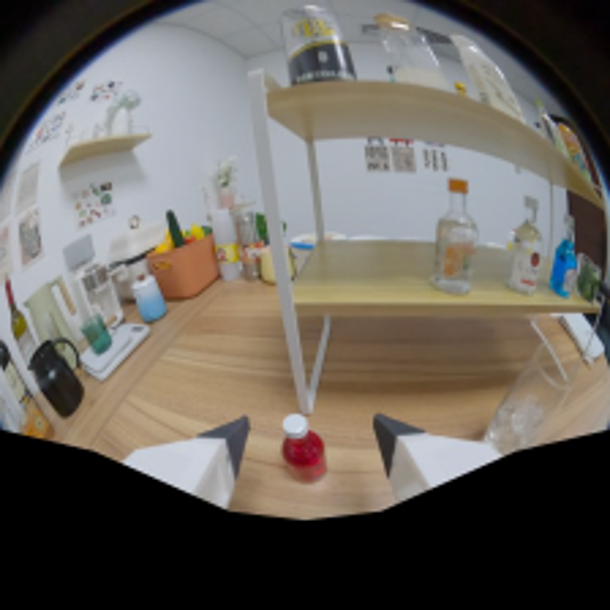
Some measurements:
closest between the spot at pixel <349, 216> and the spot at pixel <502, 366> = the spot at pixel <502, 366>
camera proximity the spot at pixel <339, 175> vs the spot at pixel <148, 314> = the spot at pixel <148, 314>
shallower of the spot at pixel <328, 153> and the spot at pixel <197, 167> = the spot at pixel <197, 167>
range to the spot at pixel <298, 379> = 0.239 meters
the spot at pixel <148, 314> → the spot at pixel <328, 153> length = 1.761 meters
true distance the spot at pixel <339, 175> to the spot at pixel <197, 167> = 1.109 meters
